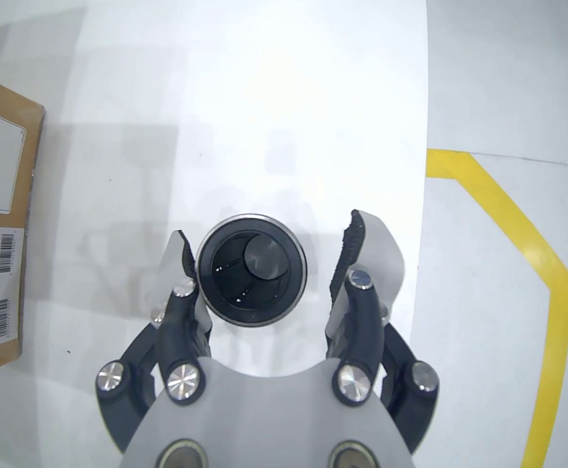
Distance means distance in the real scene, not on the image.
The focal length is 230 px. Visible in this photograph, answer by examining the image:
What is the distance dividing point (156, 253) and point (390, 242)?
16.5 centimetres

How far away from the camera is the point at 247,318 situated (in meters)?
0.099

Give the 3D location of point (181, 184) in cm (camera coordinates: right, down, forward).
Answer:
(-8.0, -3.8, 17.1)

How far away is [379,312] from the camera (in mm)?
77

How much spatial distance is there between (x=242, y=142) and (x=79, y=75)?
0.169 meters

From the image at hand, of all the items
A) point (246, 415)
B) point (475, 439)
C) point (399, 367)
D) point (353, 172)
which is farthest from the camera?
point (475, 439)

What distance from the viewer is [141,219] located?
174 millimetres

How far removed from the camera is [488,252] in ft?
2.227

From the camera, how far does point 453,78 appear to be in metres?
0.717

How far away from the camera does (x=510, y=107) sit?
69.4cm

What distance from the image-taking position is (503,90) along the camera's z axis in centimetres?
69.9

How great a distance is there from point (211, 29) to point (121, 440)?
0.820 feet

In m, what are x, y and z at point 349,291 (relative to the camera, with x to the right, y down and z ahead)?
(0.023, 0.020, 0.081)

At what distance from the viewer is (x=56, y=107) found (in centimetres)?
18.0

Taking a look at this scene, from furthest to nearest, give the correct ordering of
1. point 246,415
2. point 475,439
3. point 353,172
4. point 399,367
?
point 475,439, point 353,172, point 399,367, point 246,415

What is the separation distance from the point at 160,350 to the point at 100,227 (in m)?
0.161

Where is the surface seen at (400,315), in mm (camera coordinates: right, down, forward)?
(81, 57, 158)

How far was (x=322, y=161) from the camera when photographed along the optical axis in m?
0.161

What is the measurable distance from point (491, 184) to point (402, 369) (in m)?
0.895

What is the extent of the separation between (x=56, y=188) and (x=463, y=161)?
952 mm

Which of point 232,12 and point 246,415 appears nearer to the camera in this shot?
point 246,415

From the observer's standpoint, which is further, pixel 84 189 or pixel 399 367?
pixel 84 189
